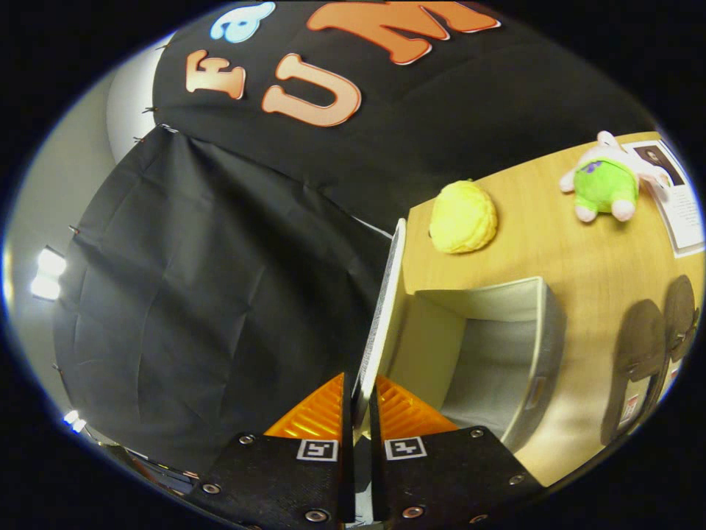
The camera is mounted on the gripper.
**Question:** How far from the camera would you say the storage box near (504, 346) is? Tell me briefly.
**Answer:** I'd estimate 30.0 centimetres.

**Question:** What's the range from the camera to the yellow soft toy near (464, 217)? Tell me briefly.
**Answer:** Depth: 41.7 centimetres.

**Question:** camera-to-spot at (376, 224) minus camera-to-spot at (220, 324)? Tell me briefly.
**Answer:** Around 35.4 centimetres deeper.

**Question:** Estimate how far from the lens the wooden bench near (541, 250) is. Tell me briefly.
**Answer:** Depth: 33.3 centimetres.

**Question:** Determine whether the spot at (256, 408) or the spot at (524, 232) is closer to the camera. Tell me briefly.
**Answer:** The spot at (524, 232).

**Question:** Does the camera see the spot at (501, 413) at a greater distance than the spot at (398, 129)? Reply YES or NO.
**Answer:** NO

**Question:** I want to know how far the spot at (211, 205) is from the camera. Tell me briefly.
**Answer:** Close to 77.0 centimetres.

